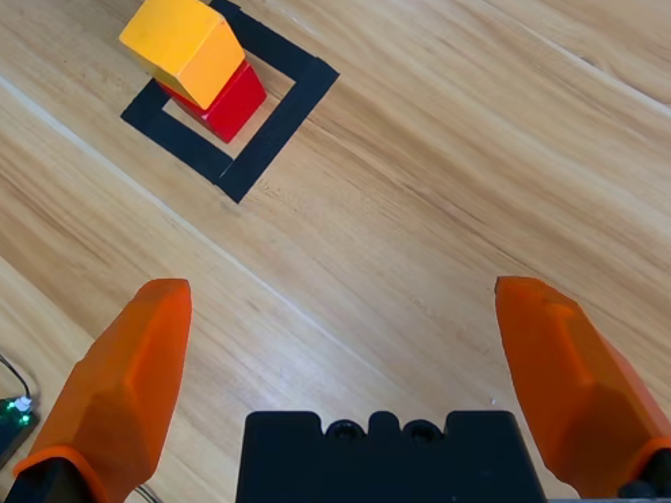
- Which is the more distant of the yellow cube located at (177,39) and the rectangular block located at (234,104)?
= rectangular block
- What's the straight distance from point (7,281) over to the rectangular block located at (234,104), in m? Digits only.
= 0.186
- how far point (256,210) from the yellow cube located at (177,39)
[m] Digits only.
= 0.105
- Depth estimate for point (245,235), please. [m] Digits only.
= 0.320
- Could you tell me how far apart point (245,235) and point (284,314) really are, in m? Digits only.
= 0.053
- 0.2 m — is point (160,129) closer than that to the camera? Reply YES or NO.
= NO
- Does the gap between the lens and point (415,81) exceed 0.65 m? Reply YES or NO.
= NO
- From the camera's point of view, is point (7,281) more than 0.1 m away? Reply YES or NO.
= YES
